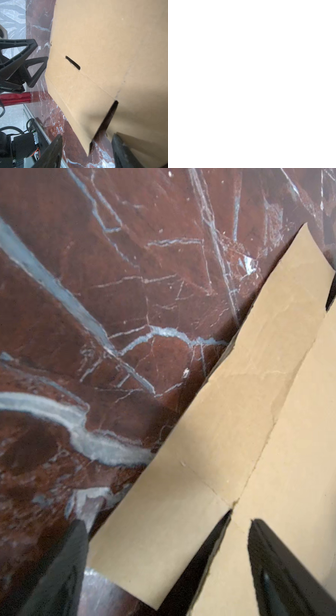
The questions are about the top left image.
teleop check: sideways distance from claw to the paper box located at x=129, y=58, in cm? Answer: 3.8 cm right.
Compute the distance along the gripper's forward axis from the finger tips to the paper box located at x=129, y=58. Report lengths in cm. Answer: Approx. 1.9 cm.
